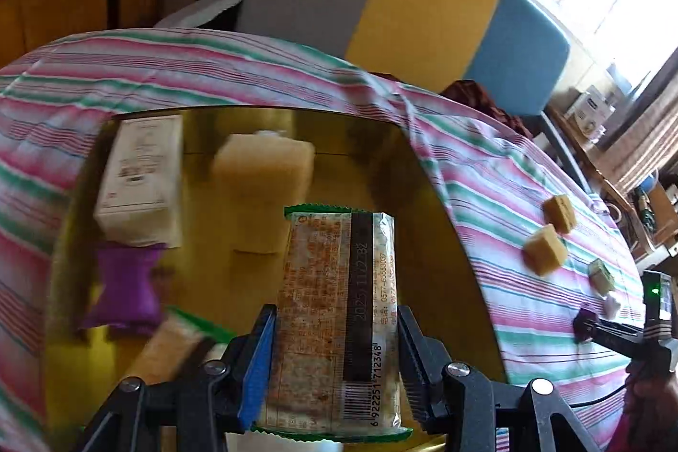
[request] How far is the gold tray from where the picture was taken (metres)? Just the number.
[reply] 0.217
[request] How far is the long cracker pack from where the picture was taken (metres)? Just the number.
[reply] 0.105
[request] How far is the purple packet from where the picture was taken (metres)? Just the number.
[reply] 0.142
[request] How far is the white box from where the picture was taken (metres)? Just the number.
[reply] 0.161
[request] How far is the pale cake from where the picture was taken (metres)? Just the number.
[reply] 0.162
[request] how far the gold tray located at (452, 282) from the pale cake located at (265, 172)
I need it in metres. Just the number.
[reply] 0.161
